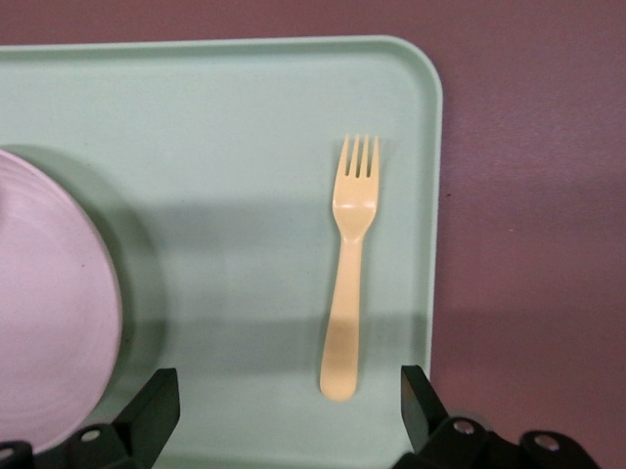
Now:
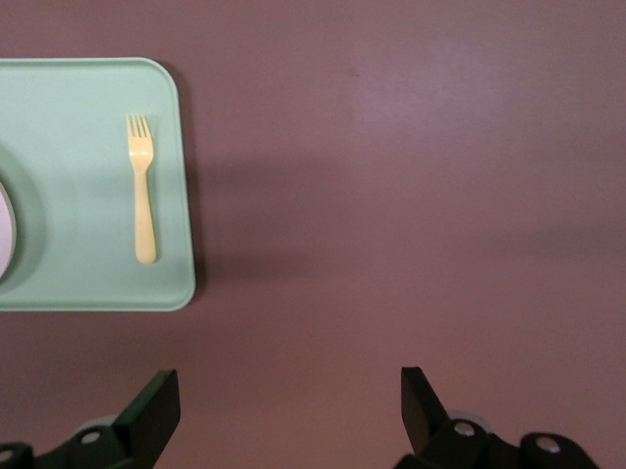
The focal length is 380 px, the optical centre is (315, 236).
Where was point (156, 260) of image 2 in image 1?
[352, 394]
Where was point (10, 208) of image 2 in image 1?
[115, 297]
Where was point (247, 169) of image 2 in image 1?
[544, 238]
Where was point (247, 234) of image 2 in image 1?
[527, 354]
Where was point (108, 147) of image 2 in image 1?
[293, 193]
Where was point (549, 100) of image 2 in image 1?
out of view
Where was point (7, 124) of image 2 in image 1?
[127, 154]
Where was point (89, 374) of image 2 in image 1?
out of view
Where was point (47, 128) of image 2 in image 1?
[192, 161]
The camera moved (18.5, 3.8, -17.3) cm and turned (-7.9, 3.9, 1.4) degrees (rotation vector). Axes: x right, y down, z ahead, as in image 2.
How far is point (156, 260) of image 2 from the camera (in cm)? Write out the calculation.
In image 1: (352, 394)
Lens distortion: small
Corrected for the turn = (352, 394) rotated by (7.9, -3.9, -1.4) degrees = (328, 334)
Parallax in x = 328 − 156 = 172 px
Pixels from centre = 328 − 315 = 13 px
Depth = (focal length × move right − pixels from centre × move ahead) / parallax = (380 × 18.5 − 13 × (-17.3)) / 172 = (7030 − (-224.9)) / 172 = 7254.9 / 172 = 42.2 cm
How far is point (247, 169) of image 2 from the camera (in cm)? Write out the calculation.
In image 1: (544, 238)
Lens distortion: small
Corrected for the turn = (544, 238) rotated by (7.9, -3.9, -1.4) degrees = (511, 181)
Parallax in x = 511 − 247 = 264 px
Pixels from centre = 511 − 315 = 196 px
Depth = (focal length × move right − pixels from centre × move ahead) / parallax = (380 × 18.5 − 196 × (-17.3)) / 264 = (7030 − (-3390.8)) / 264 = 10420.8 / 264 = 39.5 cm
